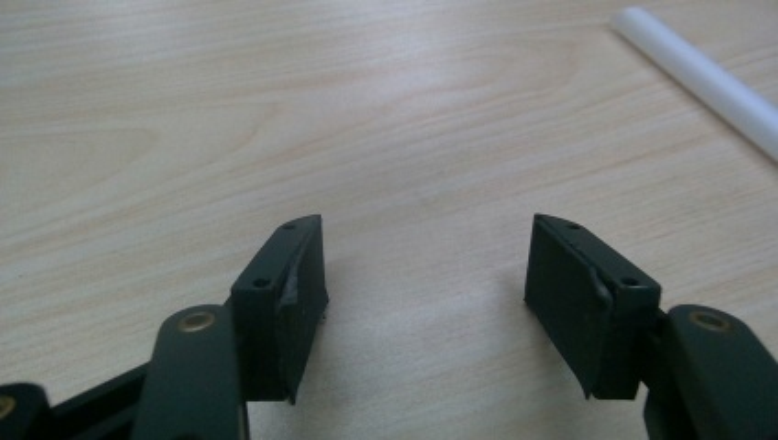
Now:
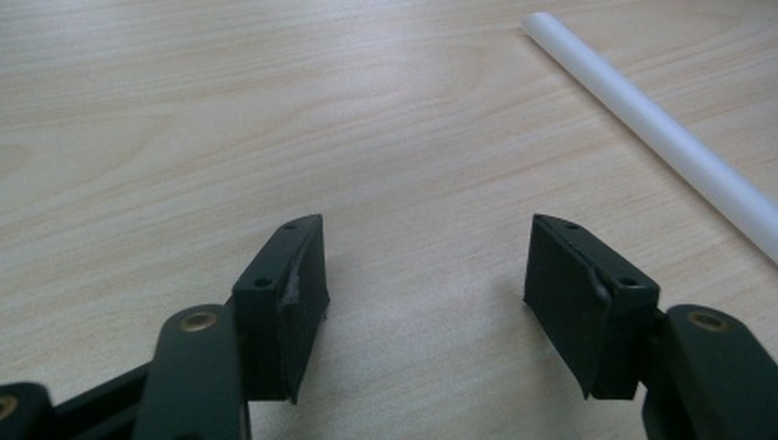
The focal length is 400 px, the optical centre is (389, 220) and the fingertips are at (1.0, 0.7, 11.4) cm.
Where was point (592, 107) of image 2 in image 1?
[689, 102]
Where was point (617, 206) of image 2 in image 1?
[699, 209]
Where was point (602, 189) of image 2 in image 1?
[685, 192]
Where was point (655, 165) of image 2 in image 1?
[755, 164]
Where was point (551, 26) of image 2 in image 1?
[642, 21]
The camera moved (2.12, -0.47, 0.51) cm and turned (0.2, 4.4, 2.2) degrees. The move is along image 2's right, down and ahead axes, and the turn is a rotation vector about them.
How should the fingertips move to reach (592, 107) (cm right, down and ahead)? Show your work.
Match in image 1: (689, 102)
Lens distortion: small
With the camera's turn undone = (689, 102) rotated by (-0.2, -4.4, -2.2) degrees = (639, 99)
Shift in x = 639 - 592 = 47 px
Pixels from centre = 639 - 389 = 250 px
Depth = (focal length · move right - pixels from centre · move ahead) / shift = (400 · 2.12 - 250 · 0.51) / 47 = (848 - 127.5) / 47 = 720.5 / 47 = 15.3 cm
Right of the camera ≈ 7.9 cm
Down from the camera ≈ -4.4 cm
From the fingertips = (right, down, depth) - fingertips = (7.9, -4.4, 15.3) - (1.0, 0.7, 11.4) = (6.9, -5.1, 3.9) cm
Is that point where the fingertips would close? no
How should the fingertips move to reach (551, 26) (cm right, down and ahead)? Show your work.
Match in image 1: (642, 21)
Lens distortion: small
With the camera's turn undone = (642, 21) rotated by (-0.2, -4.4, -2.2) degrees = (593, 23)
Shift in x = 593 - 551 = 42 px
Pixels from centre = 593 - 389 = 204 px
Depth = (focal length · move right - pixels from centre · move ahead) / shift = (400 · 2.12 - 204 · 0.51) / 42 = (848 - 104.04) / 42 = 743.96 / 42 = 17.7 cm
Right of the camera = (x - centre x) · depth / focal length = (551 - 389) · 17.7 / 400 = 7.2 cm
Down from the camera = (y - centre y) · depth / focal length = (26 - 220) · 17.7 / 400 = -8.6 cm
From the fingertips = (right, down, depth) - fingertips = (7.2, -8.6, 17.7) - (1.0, 0.7, 11.4) = (6.2, -9.3, 6.3) cm
Is that point where the fingertips would close? no
